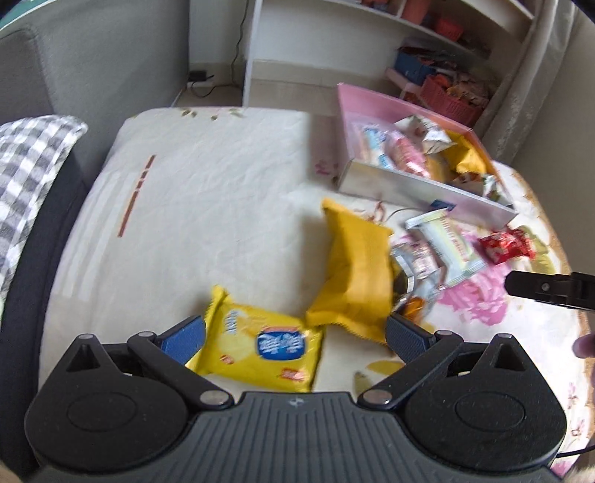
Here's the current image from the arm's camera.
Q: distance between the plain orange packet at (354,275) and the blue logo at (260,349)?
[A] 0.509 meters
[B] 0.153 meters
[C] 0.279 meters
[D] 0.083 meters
D
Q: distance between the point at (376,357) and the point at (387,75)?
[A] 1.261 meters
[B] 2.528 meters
A
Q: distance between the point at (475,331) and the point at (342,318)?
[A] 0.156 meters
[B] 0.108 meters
A
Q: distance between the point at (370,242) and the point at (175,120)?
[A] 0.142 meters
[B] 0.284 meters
B
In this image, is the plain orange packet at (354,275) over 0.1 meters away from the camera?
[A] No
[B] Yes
B
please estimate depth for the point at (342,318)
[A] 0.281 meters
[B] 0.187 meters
B
